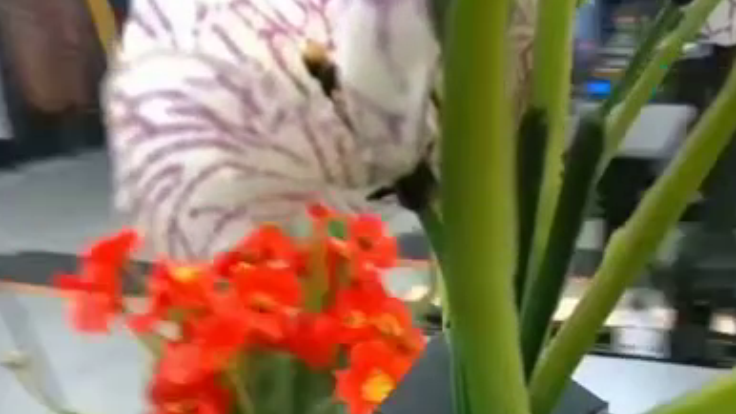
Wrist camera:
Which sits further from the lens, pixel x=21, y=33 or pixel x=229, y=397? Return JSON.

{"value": "pixel x=21, y=33"}

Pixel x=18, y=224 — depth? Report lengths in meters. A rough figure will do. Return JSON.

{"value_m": 4.4}

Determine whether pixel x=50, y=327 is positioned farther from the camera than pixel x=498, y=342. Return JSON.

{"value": true}

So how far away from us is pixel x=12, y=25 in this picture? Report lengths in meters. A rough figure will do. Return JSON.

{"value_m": 4.8}

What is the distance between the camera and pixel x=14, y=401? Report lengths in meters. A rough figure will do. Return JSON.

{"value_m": 2.4}

